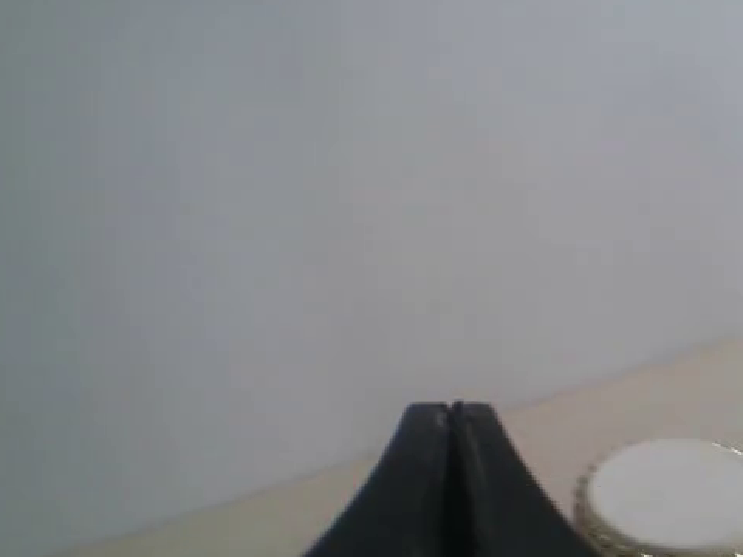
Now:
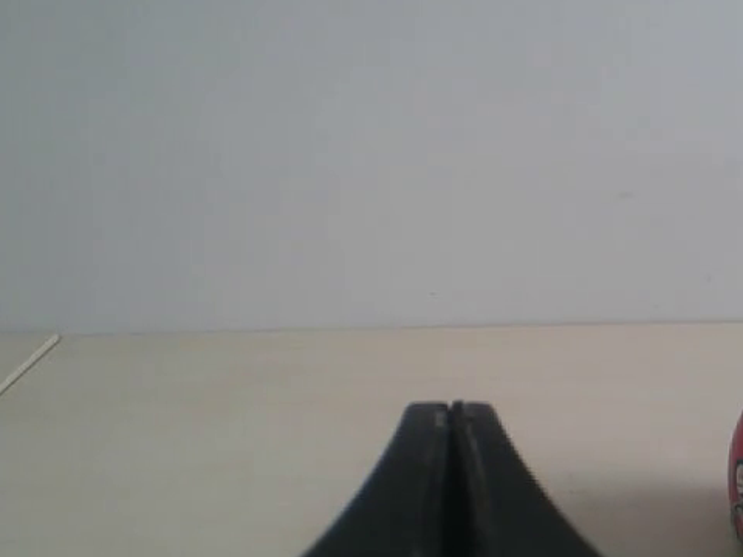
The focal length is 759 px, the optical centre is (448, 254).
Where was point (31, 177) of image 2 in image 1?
out of view
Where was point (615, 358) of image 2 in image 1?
hidden
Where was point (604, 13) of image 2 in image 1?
[380, 176]
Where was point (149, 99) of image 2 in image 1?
out of view
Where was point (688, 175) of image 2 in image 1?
[489, 289]
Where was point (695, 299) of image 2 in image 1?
[525, 389]
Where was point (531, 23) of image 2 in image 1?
[318, 198]
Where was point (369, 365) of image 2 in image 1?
[242, 548]
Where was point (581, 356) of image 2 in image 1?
hidden
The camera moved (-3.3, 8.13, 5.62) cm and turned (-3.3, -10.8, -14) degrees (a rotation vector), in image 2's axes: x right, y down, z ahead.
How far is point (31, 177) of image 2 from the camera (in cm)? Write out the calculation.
Same point in image 1: out of view, so can't triangulate
Estimated depth ≈ 62.4 cm
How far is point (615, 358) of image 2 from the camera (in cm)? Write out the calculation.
Same point in image 1: hidden, so can't triangulate
Estimated depth ≈ 62.3 cm
